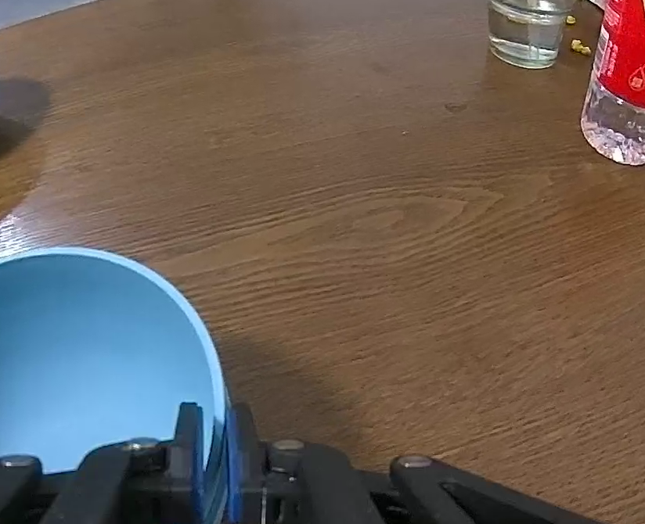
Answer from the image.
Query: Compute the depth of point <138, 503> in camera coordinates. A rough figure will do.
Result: 0.09 m
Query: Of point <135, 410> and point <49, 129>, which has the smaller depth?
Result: Point <135, 410>
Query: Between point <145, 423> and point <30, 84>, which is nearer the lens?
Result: Point <145, 423>
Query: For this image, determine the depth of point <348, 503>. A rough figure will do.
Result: 0.08 m
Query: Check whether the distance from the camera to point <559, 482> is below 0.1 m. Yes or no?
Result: No
